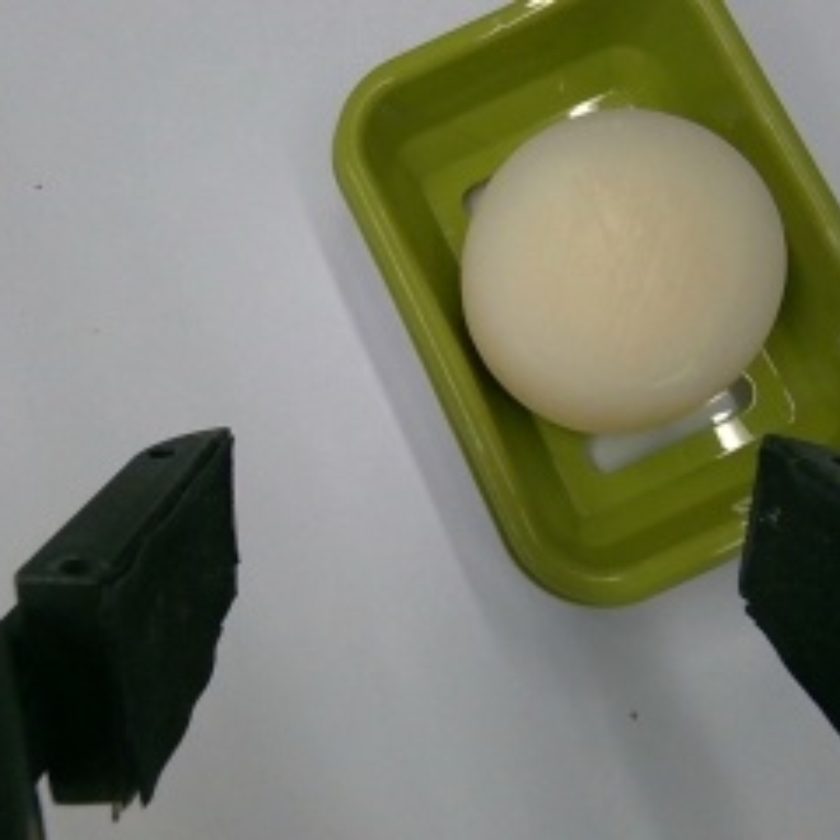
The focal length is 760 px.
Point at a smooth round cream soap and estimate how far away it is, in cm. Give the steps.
Position in the image: (621, 271)
Opposite edges: (504, 388), (741, 150)
Apparent size = sqrt((741 - 504)^2 + (388 - 150)^2) = 336 px
Physical size ≈ 6.6 cm
Distance = focal length * physical size / apparent size = 760 * 6.6 / 336 = 14.9 cm
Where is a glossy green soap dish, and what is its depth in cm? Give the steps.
Position in the image: (831, 376)
Opposite edges: (428, 374), (820, 178)
Apparent size = sqrt((820 - 428)^2 + (374 - 178)^2) = 438 px
Physical size ≈ 9.1 cm
Distance = focal length * physical size / apparent size = 760 * 9.1 / 438 = 15.8 cm
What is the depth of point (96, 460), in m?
0.200
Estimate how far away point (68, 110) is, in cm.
21.2
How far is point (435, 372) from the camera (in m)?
0.160
